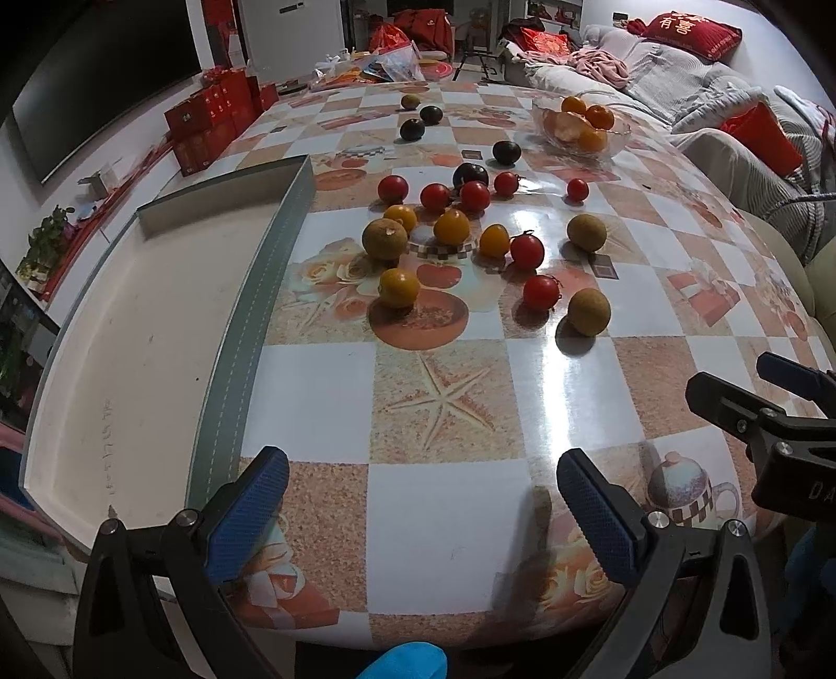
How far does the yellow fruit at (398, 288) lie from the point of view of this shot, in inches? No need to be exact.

6 in.

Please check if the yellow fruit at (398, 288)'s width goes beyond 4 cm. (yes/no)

No.

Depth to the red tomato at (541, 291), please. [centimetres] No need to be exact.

16 cm.

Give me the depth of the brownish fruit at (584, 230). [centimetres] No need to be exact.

18 cm.

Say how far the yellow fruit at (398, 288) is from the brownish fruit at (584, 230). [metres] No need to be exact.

0.13 m.

